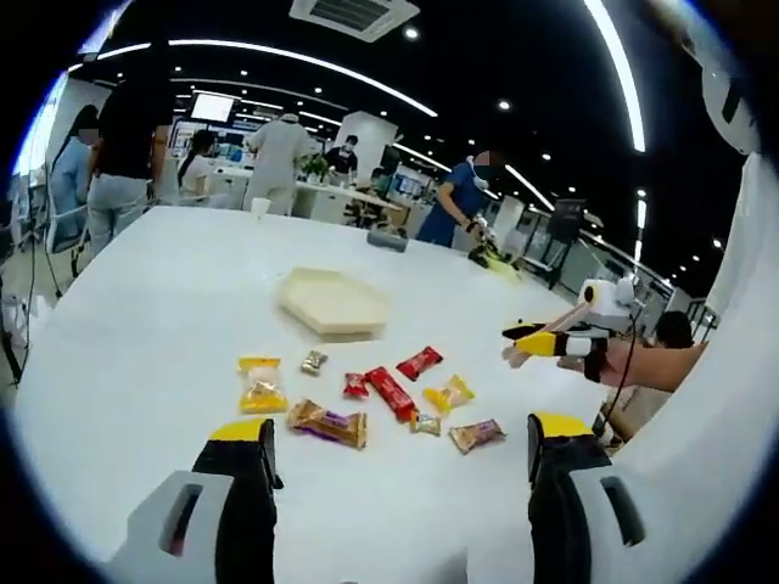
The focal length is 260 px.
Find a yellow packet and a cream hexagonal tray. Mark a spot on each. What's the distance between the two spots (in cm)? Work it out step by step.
Yellow packet: at (258, 387), depth ≈ 24.0 cm
Cream hexagonal tray: at (331, 302), depth ≈ 48.1 cm
Offset across the image ≈ 9.4 cm
Depth offset = 48.1 − 24.0 = 24.1 cm
Distance = √(offset across the image² + depth offset²) = √(9.4² + 24.1²) = 25.9 cm
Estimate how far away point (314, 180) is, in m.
2.873
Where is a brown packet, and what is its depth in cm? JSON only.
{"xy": [326, 425], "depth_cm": 22.9}
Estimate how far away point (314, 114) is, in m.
4.965
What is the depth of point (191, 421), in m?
0.173
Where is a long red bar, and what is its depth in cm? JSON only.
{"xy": [392, 392], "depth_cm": 31.3}
